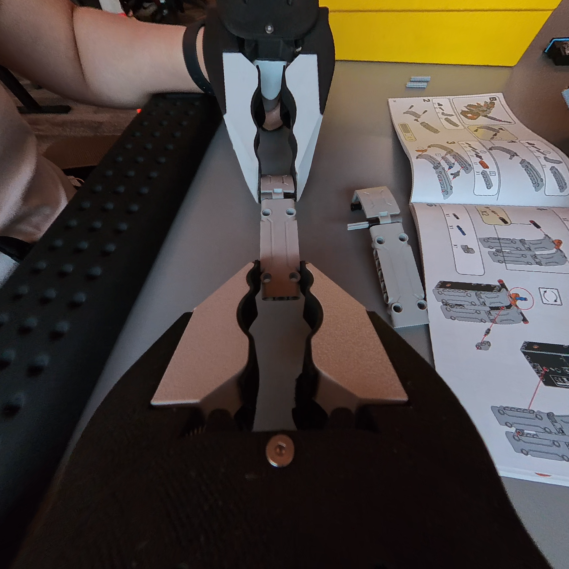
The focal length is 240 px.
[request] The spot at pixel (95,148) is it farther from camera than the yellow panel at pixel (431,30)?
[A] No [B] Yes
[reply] B
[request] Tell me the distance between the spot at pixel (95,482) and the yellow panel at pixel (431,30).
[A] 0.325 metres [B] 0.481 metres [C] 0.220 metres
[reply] B
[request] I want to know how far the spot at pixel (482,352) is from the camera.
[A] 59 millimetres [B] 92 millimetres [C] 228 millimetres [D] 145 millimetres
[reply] D
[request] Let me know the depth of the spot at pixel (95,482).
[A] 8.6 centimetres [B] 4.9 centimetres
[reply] B
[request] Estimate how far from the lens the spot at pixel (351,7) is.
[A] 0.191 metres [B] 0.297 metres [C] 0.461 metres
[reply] B
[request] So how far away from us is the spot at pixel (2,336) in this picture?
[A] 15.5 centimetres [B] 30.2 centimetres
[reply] A
